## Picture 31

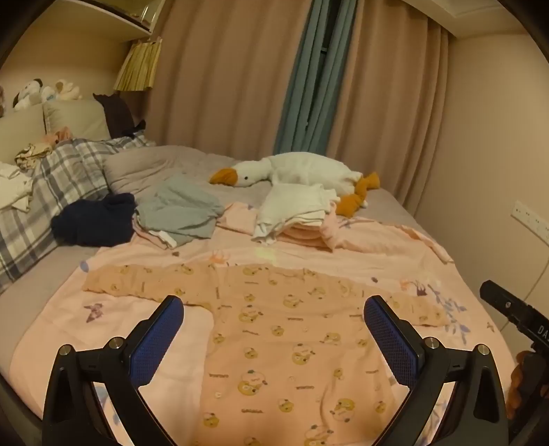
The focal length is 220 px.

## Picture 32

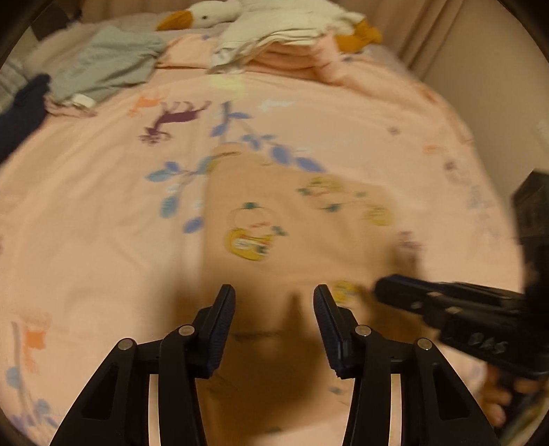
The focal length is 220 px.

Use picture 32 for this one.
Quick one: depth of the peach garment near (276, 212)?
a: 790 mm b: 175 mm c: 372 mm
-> b: 175 mm
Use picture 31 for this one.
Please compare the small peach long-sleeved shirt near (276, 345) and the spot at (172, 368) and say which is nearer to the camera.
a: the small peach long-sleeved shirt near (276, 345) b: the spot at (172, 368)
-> b: the spot at (172, 368)
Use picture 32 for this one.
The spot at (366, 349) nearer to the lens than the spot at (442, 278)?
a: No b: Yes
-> b: Yes
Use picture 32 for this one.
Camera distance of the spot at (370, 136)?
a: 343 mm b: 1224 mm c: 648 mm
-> a: 343 mm
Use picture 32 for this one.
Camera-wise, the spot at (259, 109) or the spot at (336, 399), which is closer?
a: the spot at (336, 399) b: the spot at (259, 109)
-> a: the spot at (336, 399)
